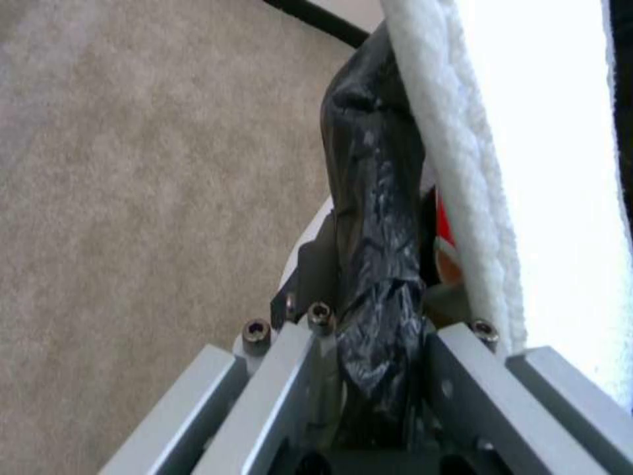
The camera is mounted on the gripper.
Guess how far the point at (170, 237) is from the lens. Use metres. ~0.525 metres
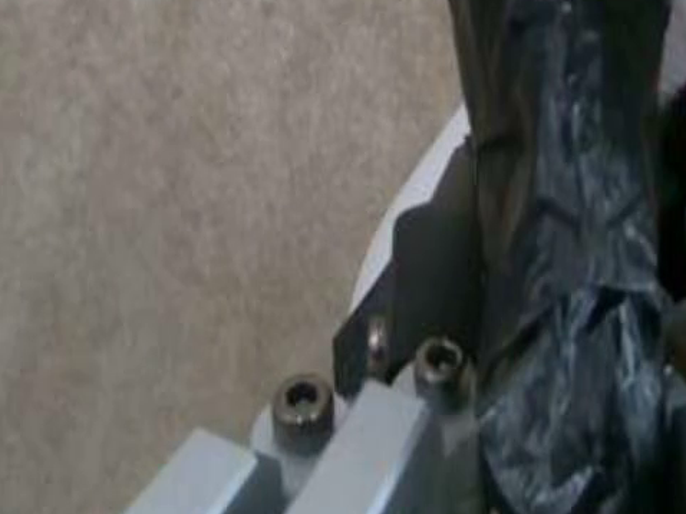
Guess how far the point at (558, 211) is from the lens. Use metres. ~0.091 metres
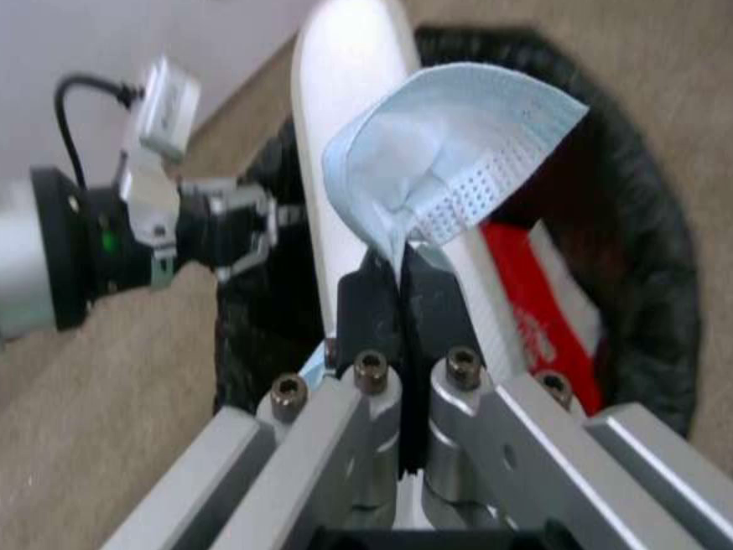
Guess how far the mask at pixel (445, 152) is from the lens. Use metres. ~0.137 metres
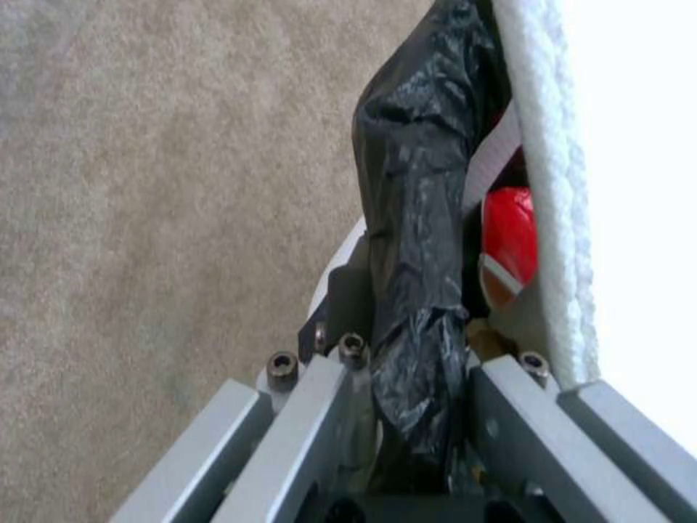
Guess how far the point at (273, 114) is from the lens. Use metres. ~0.477 metres
